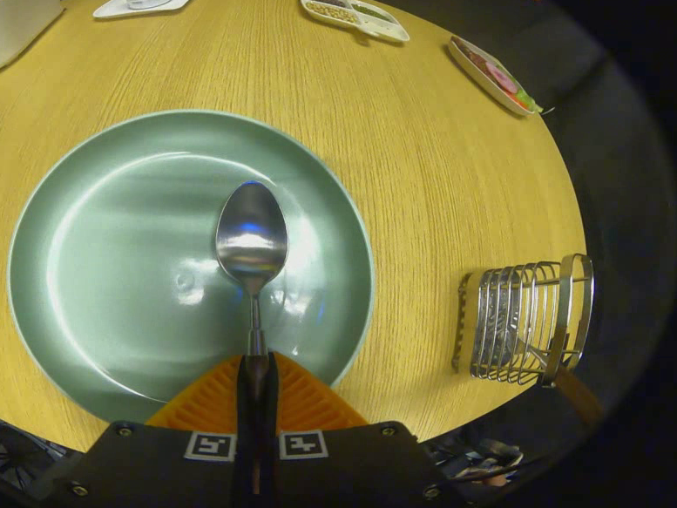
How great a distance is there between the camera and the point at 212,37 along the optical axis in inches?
6.57

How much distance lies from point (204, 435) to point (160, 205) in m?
0.126

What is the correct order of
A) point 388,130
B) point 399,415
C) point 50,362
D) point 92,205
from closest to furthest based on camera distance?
point 50,362, point 92,205, point 399,415, point 388,130

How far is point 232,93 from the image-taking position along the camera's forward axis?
0.162 m

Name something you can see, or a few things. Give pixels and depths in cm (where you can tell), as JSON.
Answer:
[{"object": "grained wooden table", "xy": [438, 184], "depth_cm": 21.9}, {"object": "wooden-handled utensil", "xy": [573, 393]}, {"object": "round sage-green glazed plate", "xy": [107, 271], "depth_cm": 10.6}]

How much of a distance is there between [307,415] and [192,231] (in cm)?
11.3

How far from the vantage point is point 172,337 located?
117mm

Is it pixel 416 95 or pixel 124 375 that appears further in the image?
pixel 416 95

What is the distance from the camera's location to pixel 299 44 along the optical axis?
0.204 meters

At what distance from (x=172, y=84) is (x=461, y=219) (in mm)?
260

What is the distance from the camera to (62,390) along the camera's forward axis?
67 mm

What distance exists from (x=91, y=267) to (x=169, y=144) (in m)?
0.089

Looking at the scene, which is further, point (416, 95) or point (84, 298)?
point (416, 95)

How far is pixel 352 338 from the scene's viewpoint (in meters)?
0.138

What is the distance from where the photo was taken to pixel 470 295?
0.193m

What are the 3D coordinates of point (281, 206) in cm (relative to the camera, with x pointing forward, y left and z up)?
(14.7, 3.0, 3.0)

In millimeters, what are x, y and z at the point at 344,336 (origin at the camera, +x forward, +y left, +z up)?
(140, -5, -49)

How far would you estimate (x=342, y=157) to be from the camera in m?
0.185
